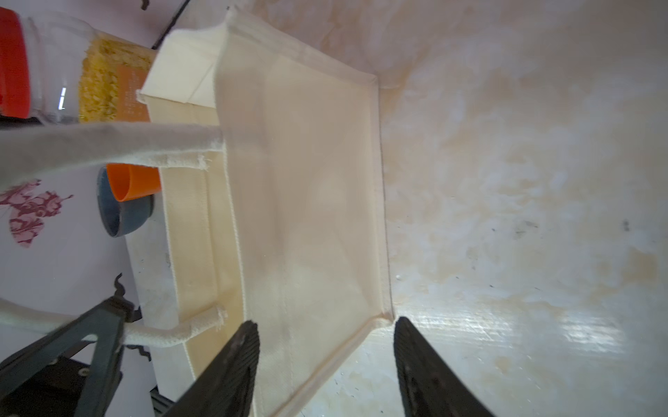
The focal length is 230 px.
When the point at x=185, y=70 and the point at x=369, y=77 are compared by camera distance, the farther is the point at x=369, y=77.
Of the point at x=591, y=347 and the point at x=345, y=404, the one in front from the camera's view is the point at x=591, y=347.
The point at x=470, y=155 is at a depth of 20 cm.
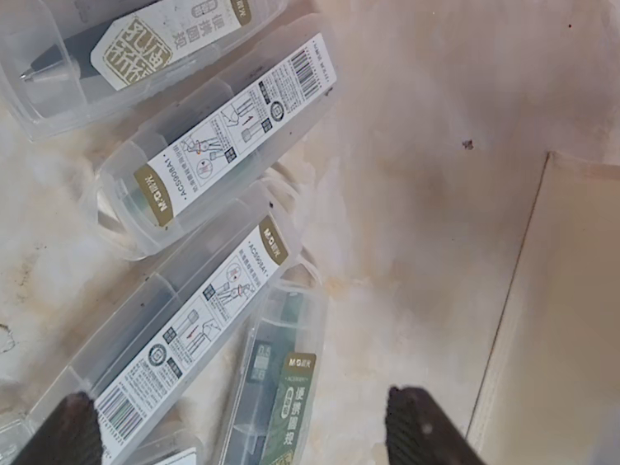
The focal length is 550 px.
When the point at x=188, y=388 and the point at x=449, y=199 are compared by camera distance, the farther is the point at x=449, y=199.
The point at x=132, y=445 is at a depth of 23 cm.
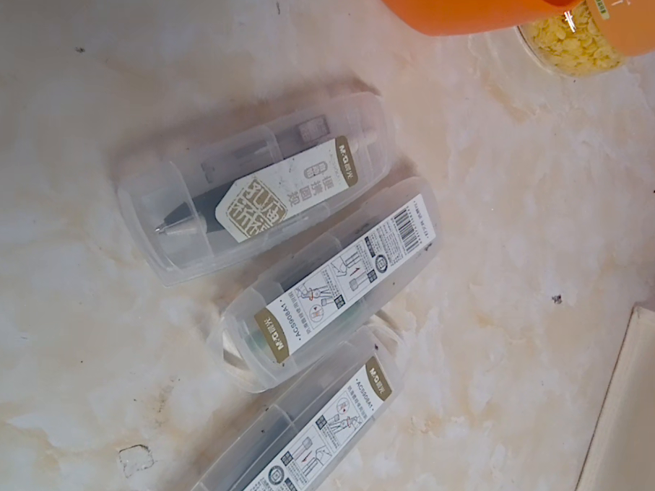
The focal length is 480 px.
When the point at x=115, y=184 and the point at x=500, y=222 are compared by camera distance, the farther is the point at x=500, y=222.
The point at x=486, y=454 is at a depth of 31 cm.
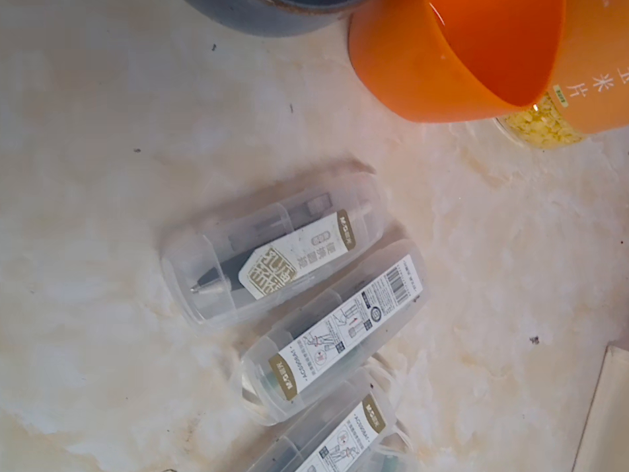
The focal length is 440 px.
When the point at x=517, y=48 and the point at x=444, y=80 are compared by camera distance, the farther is the point at x=517, y=48.
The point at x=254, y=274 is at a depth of 22 cm.
